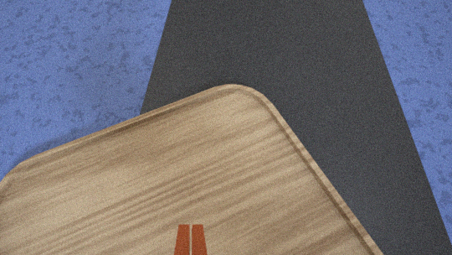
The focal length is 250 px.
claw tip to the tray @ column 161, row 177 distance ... 9.9 centimetres.
